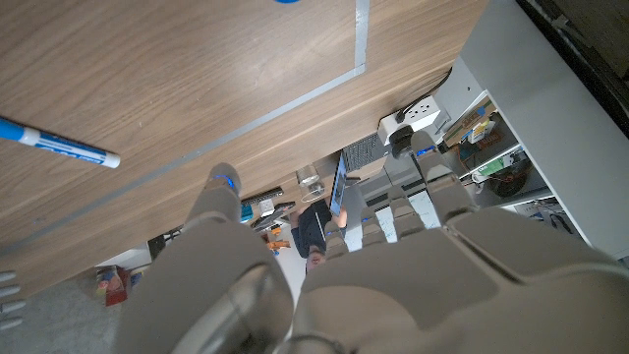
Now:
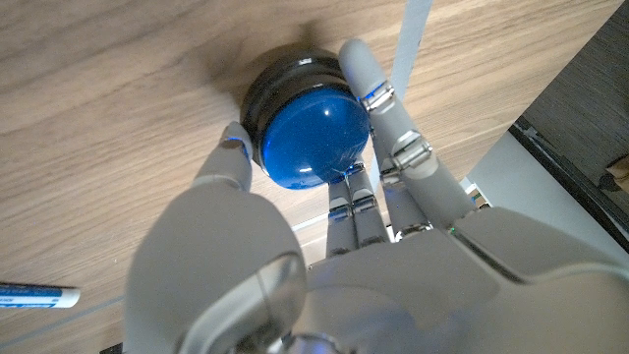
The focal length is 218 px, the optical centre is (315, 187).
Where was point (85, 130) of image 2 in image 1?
out of view
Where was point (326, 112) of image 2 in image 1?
out of view
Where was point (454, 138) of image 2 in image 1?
out of view
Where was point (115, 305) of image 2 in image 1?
[150, 183]
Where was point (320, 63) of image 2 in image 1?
out of view
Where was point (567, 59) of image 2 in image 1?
out of view
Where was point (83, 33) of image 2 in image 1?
out of view
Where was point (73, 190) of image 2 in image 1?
[90, 21]
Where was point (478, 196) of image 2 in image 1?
[488, 104]
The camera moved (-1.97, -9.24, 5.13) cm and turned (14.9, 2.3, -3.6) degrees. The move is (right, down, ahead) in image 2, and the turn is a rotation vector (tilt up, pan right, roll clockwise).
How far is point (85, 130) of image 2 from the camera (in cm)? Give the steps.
Match in image 1: out of view, so can't triangulate
Estimated depth ≈ 12.7 cm
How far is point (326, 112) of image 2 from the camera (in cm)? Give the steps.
Match in image 1: out of view, so can't triangulate
Estimated depth ≈ 11.4 cm
